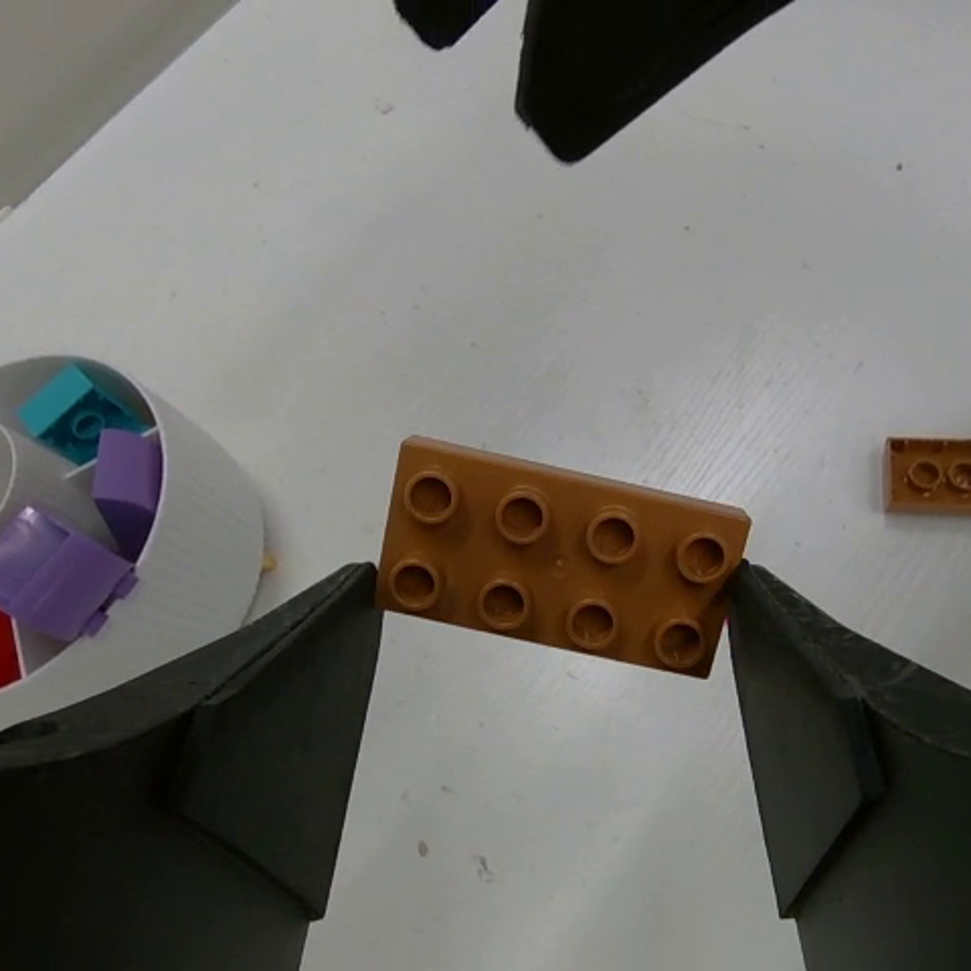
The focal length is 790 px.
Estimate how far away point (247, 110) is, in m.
0.52
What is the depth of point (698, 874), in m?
0.30
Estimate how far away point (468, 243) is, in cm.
44.2
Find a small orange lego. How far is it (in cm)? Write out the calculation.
Pixel: (516, 547)
Opposite edges: (389, 520), (727, 595)
Size in pixels = sqrt((727 - 389)^2 + (595 - 520)^2) = 346 px
True size: about 6.2 cm
Depth = focal length * true size / size in pixels = 790 * 6.2 / 346 = 14.2 cm
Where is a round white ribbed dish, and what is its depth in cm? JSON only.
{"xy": [201, 557], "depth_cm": 31.9}
